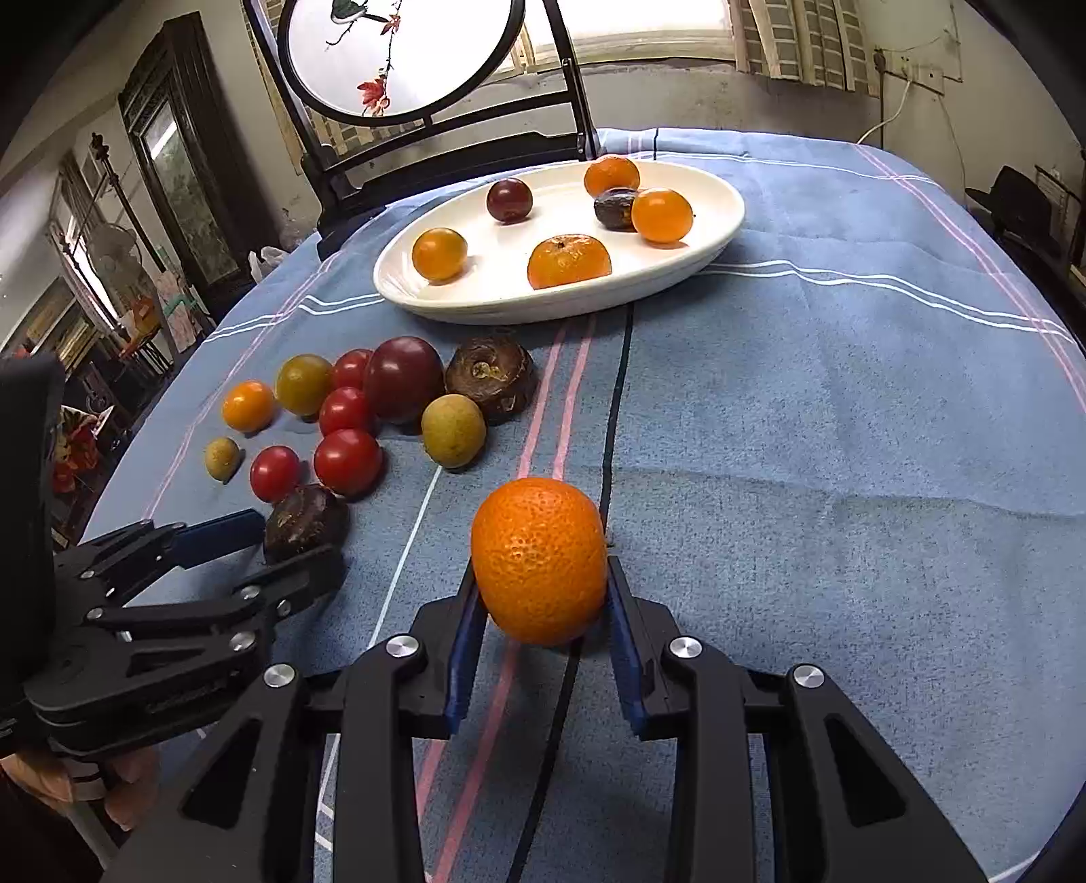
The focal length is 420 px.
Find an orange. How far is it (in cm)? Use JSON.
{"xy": [537, 532], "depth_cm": 9.3}
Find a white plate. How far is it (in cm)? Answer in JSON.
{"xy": [560, 197], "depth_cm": 31.9}
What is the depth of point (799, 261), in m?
0.204
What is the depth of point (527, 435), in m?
0.173
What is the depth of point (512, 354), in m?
0.179
